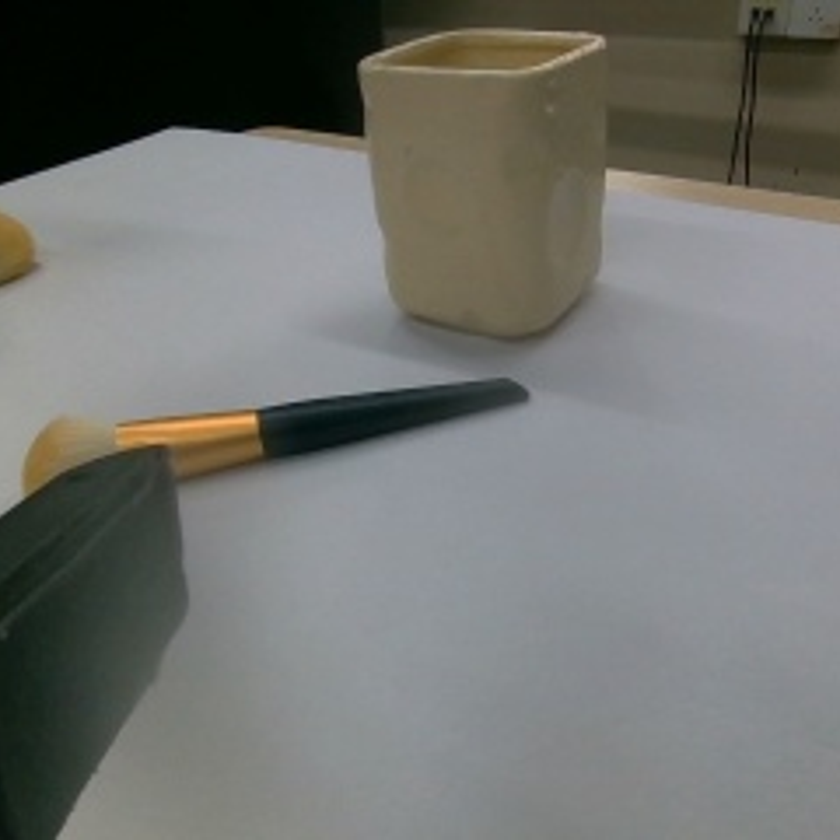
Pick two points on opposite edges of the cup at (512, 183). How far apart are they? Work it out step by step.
Real span ≈ 9.7 cm
Opposite edges: (372, 183), (603, 183)
Apparent span = 603 - 372 = 231 px
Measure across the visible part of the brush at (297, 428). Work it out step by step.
Real span ≈ 15.4 cm
Opposite edges: (31, 456), (490, 408)
Apparent span = √((490 - 31)² + (456 - 408)²) = 462 px
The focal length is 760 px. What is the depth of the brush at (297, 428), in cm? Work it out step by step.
Distance = focal length × real span / apparent span = 760 × 15.4 / 462 = 25.3 cm
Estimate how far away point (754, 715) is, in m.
0.18
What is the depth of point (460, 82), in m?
0.27
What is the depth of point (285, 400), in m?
0.30
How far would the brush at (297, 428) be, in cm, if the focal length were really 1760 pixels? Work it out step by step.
Distance = focal length × real span / apparent span = 1760 × 15.4 / 462 = 58.7 cm
